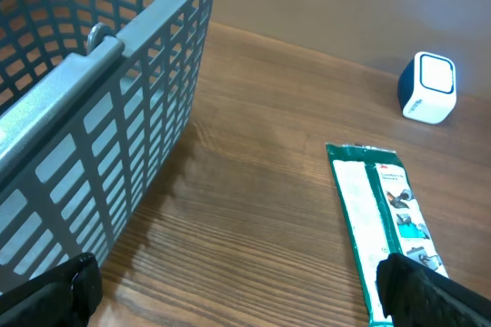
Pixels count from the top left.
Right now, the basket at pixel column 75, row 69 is 12 cm from the gripper tips.
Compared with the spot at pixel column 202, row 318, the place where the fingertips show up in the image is higher.
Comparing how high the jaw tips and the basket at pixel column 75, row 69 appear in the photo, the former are lower.
